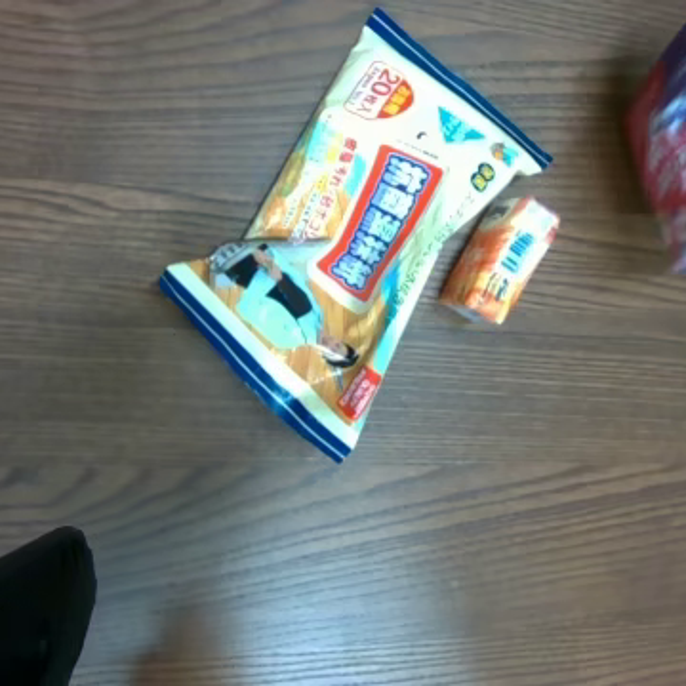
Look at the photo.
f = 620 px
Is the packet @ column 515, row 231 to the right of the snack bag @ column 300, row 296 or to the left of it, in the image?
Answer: right
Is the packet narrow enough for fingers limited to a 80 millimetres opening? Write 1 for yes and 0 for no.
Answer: 1
